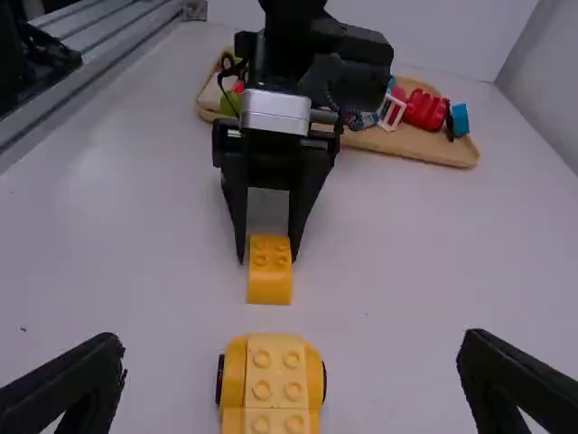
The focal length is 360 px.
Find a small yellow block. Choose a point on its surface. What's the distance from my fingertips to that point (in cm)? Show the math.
Where the fingertips would meet: pixel (292, 351), depth ≈ 9.5 cm
Small yellow block: pixel (269, 287), depth ≈ 25.3 cm
Ahead = object depth - fingertip depth = 25.3 - 9.5 = 15.8 cm
Right of the fingertips ≈ -1.5 cm
Down from the fingertips ≈ 1.2 cm
Distance = sqrt(ahead^2 + right^2 + down^2) = sqrt(15.8^2 + (-1.5)^2 + 1.2^2) = 15.9 cm
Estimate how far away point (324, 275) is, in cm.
28.9
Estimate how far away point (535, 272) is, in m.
0.34
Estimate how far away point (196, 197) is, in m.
0.33
